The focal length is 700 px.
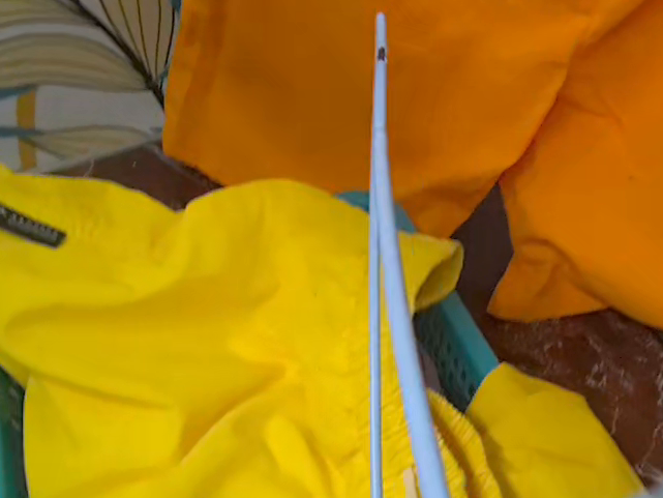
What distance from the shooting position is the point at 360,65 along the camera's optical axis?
555 mm

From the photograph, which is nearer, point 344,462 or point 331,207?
point 344,462

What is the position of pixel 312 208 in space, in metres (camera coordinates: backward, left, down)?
(-0.425, 0.007, -0.021)

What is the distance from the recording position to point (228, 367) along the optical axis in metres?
0.40

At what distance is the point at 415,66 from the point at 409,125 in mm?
45

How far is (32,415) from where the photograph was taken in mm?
372

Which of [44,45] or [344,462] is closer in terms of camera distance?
[344,462]

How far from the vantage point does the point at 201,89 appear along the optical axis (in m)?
0.64

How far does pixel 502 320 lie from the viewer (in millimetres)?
552

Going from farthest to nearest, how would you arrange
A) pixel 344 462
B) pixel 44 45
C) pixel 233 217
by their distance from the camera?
pixel 44 45 > pixel 233 217 > pixel 344 462

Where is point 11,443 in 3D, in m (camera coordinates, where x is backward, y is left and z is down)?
(-0.382, 0.153, 0.092)

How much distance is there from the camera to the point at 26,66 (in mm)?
739

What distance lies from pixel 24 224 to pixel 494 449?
10.48 inches

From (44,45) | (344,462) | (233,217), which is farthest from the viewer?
(44,45)

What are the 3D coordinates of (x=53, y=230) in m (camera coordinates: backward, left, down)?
(-0.408, 0.140, -0.007)

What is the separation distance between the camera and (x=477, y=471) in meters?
0.31

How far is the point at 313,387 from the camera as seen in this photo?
0.40m

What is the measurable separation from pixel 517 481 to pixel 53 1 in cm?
60.4

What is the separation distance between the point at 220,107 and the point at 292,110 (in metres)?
0.07

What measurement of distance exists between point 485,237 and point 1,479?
0.41m

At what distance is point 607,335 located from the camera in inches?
21.01

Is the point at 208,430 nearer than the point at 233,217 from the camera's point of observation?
Yes

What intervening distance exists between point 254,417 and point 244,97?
33.1 cm
